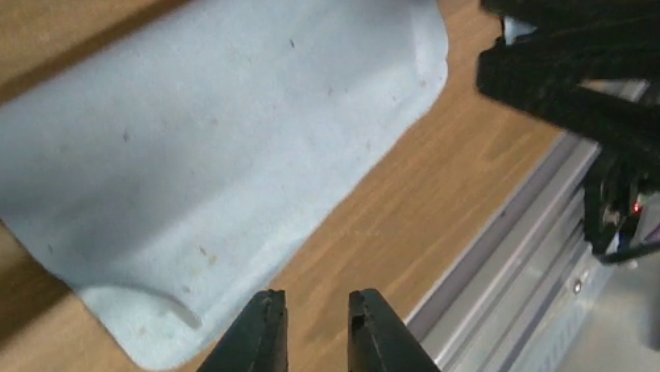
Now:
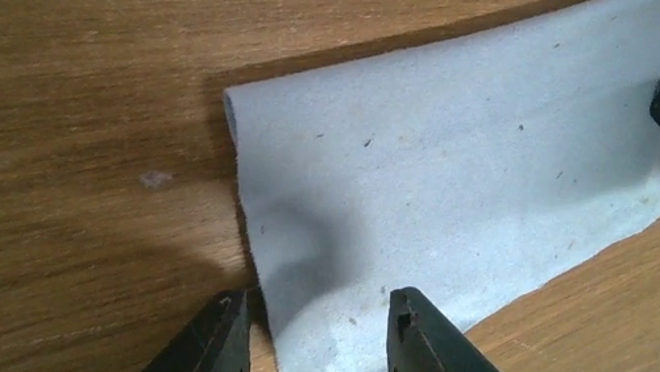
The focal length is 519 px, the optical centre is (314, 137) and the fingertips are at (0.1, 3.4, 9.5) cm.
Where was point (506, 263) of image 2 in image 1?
[312, 182]
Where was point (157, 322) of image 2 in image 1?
out of view
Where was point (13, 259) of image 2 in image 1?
out of view
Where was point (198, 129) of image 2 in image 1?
out of view
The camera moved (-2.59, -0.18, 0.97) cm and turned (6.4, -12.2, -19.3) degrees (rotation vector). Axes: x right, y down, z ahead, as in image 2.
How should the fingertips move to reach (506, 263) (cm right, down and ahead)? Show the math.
In image 1: (312, 182)
Lens distortion: small
Corrected for the turn = (312, 182) rotated by (-6.4, 12.2, 19.3) degrees = (397, 257)
Disparity in x = 397 − 506 = -109 px
Pixels from centre = 397 − 314 = 83 px
Depth = (focal length × move right − pixels from centre × move ahead) ÷ disparity = (519 × (-2.59) − 83 × 0.97) ÷ (-109) = (-1344.21 − 80.51) ÷ (-109) = -1424.72 ÷ (-109) = 13.1 cm
Right of the camera = (x − centre x) × depth ÷ focal length = (506 − 314) × 13.1 ÷ 519 = 4.8 cm
Down from the camera = (y − centre y) × depth ÷ focal length = (263 − 137) × 13.1 ÷ 519 = 3.2 cm
From the fingertips = (right, down, depth) − fingertips = (4.8, 3.2, 13.1) − (0.1, 3.4, 9.5) = (4.7, -0.2, 3.6) cm
Between the fingers? no
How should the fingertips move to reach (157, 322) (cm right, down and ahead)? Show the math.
In image 1: out of view, so can't triangulate
Depth ≈ 9.0 cm
Right of the camera = (x − centre x) × depth ÷ focal length = (157 − 314) × 9.0 ÷ 519 = -2.7 cm
Down from the camera = (y − centre y) × depth ÷ focal length = (322 − 137) × 9.0 ÷ 519 = 3.2 cm
From the fingertips = (right, down, depth) − fingertips = (-2.7, 3.2, 9.0) − (0.1, 3.4, 9.5) = (-2.8, -0.2, -0.5) cm
Between the fingers? maybe
